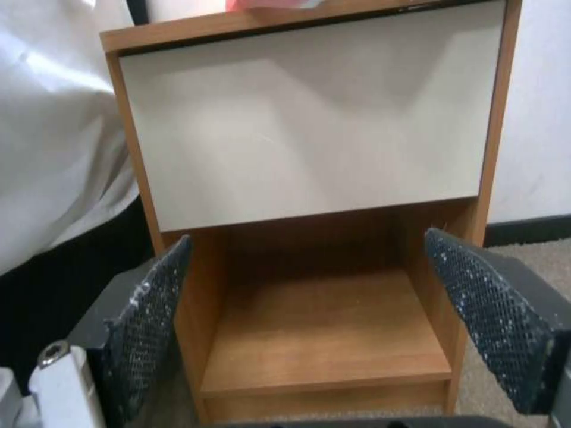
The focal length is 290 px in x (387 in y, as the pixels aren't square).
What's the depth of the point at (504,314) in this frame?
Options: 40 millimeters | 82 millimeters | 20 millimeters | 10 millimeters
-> 82 millimeters
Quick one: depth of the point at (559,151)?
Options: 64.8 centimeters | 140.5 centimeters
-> 64.8 centimeters
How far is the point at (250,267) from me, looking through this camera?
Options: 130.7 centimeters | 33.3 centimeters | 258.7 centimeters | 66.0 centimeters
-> 66.0 centimeters
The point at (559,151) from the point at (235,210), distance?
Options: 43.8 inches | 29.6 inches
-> 29.6 inches
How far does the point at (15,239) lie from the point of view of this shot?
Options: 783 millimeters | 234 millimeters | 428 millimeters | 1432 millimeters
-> 234 millimeters
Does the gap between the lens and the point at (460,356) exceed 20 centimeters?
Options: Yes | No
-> Yes
